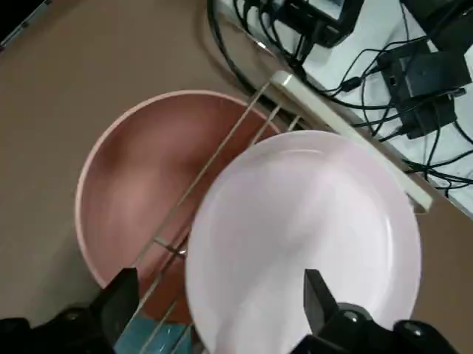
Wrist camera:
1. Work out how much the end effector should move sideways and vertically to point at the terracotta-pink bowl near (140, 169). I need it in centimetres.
9.8 cm left, then 4.3 cm up
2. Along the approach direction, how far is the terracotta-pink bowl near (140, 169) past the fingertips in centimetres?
15.5 cm
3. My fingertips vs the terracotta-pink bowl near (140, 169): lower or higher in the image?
lower
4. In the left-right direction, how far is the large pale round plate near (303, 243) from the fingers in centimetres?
5.7 cm right
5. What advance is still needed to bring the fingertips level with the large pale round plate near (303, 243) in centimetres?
6.4 cm
